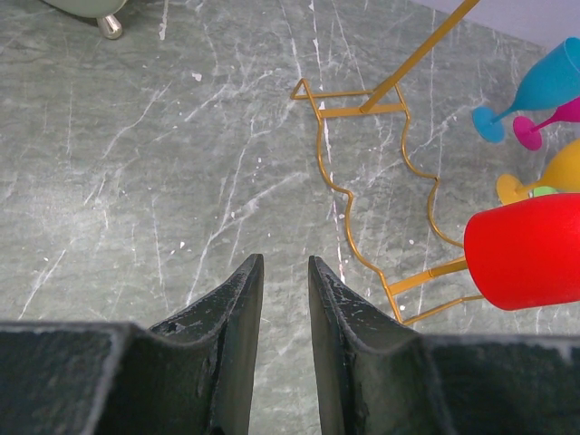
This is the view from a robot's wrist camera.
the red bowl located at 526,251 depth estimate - 243 mm
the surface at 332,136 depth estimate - 501 mm
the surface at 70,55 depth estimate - 400 mm
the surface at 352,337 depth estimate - 71 mm
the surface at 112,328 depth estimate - 35 mm
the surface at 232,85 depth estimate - 467 mm
